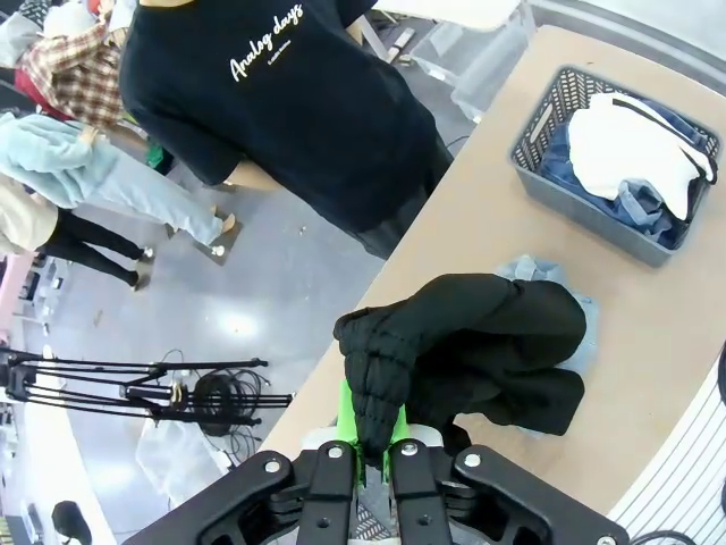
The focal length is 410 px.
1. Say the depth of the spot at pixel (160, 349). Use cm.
Around 246.8 centimeters
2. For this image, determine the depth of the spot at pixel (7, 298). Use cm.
Around 352.5 centimeters
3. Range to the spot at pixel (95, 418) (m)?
Around 2.670 meters
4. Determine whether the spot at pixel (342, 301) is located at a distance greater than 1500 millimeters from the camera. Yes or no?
Yes
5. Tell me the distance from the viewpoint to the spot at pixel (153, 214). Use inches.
Around 74.1 inches
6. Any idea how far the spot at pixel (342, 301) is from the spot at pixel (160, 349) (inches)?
Around 56.1 inches
